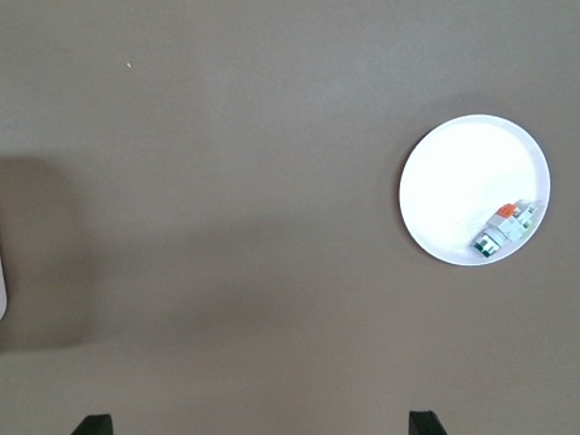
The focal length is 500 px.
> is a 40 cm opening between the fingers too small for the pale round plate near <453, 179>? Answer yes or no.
No
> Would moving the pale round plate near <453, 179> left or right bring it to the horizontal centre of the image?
Left
